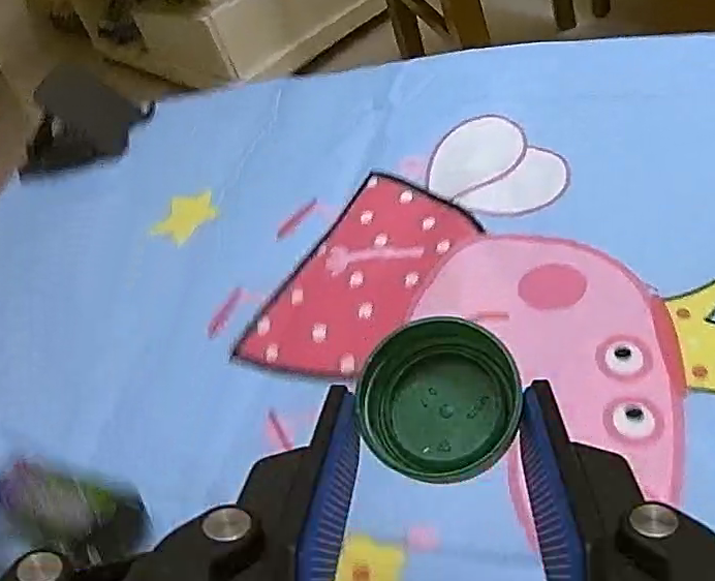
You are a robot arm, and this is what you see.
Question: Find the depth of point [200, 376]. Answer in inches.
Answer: 11.6 in

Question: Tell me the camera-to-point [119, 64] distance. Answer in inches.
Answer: 83.0 in

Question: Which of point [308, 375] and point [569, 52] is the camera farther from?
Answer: point [569, 52]

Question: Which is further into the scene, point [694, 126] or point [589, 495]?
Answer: point [694, 126]

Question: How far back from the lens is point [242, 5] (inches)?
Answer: 52.7 in

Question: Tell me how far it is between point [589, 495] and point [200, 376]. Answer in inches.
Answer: 9.3 in

